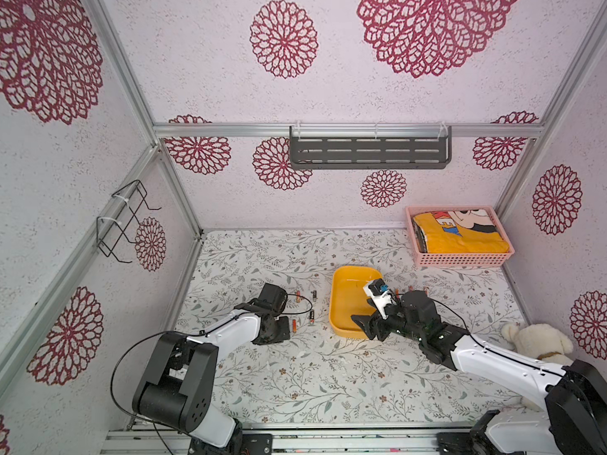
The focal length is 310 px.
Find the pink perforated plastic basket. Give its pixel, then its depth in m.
(442, 236), 1.090 m
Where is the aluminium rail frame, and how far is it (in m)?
(249, 453), 0.748 m
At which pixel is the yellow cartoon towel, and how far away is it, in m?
(461, 231), 1.138 m
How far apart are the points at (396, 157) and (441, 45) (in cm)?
29.5
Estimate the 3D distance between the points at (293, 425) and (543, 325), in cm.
74.1
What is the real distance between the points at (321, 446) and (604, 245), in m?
0.866
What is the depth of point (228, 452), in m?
0.654
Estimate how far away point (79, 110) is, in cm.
69.2
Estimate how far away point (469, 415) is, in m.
0.810
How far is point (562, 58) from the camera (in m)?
0.824
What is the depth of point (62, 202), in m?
0.649
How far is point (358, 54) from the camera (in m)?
0.808
